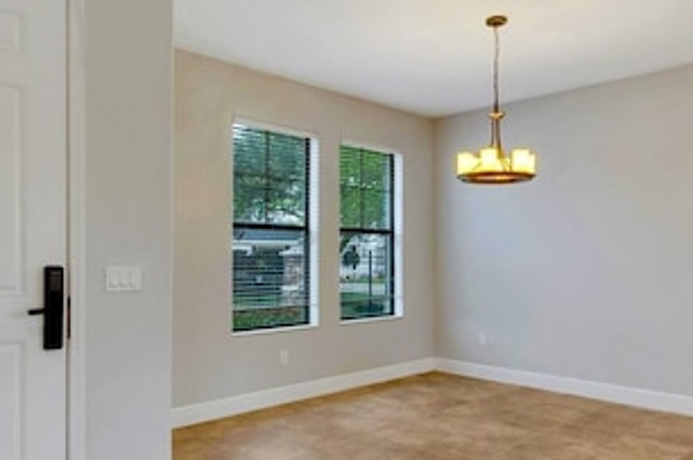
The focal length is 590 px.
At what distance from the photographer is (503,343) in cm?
564

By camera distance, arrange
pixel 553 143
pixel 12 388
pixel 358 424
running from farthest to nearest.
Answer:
pixel 553 143, pixel 358 424, pixel 12 388

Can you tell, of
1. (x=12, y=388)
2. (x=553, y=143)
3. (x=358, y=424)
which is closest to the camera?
(x=12, y=388)

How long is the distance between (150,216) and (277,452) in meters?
1.74

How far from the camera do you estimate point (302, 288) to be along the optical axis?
205 inches

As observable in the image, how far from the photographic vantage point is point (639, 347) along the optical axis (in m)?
4.72

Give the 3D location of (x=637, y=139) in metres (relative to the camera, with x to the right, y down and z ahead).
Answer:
(2.43, -0.75, 4.81)

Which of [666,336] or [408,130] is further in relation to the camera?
[408,130]

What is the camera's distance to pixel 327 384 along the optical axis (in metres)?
5.23

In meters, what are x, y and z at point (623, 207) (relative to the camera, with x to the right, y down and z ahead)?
(2.35, -0.19, 4.86)

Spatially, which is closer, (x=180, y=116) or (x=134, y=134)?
(x=134, y=134)

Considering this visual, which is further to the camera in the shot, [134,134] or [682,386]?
[682,386]

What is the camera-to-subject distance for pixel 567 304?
17.0ft

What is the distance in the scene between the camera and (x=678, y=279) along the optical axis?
14.9 feet

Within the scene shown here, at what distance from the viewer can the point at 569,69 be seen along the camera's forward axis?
4.66 metres

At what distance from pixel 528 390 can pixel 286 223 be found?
2668 millimetres

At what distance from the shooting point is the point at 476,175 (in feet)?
11.9

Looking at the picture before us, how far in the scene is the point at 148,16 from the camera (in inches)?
115

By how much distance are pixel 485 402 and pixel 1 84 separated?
160 inches

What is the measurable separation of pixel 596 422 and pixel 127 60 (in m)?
3.92

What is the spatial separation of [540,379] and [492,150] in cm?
274

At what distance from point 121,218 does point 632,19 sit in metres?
3.26

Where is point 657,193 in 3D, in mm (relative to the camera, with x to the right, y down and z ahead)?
(2541, -289, 4672)
